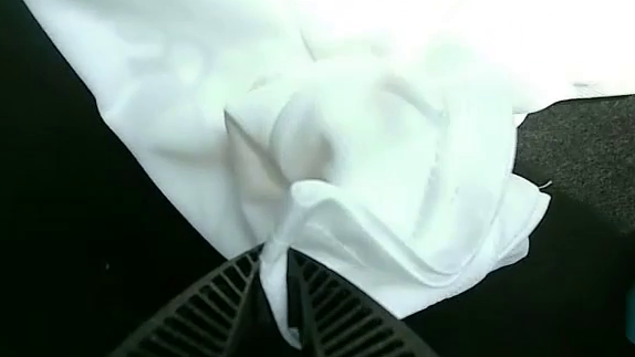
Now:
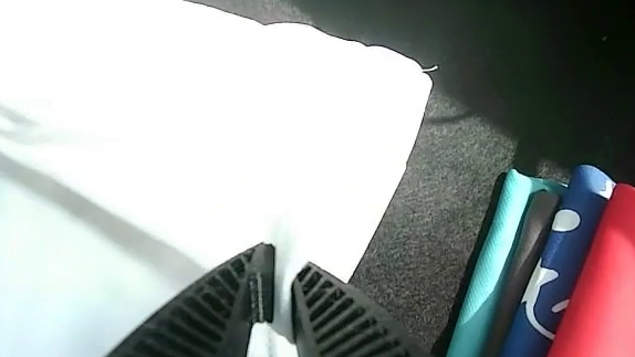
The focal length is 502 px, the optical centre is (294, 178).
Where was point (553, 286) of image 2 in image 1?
out of view
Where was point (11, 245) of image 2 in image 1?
[265, 81]
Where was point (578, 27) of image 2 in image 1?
out of view
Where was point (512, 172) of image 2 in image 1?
out of view
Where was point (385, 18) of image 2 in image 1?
out of view
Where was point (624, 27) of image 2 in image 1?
out of view
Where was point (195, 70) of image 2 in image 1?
out of view
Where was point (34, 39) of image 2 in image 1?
out of view
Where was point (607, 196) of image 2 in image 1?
out of view
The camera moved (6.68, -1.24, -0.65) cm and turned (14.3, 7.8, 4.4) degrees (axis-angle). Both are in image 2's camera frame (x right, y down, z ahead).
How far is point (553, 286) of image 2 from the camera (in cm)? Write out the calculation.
Same point in image 1: out of view, so can't triangulate
Estimated depth: about 19.3 cm
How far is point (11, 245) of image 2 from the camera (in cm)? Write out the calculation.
Same point in image 1: (265, 81)
Lens distortion: small
Corrected for the turn = (265, 81) rotated by (-14.3, -7.8, -4.4) degrees = (194, 212)
Shift in x = 194 - 11 = 183 px
Pixels from centre = 194 - 294 = -100 px
Depth = (focal length * move right - pixels from centre * move ahead) / shift = (502 * 6.68 - (-100) * (-0.65)) / 183 = (3353.36 - 65) / 183 = 3288.36 / 183 = 18.0 cm
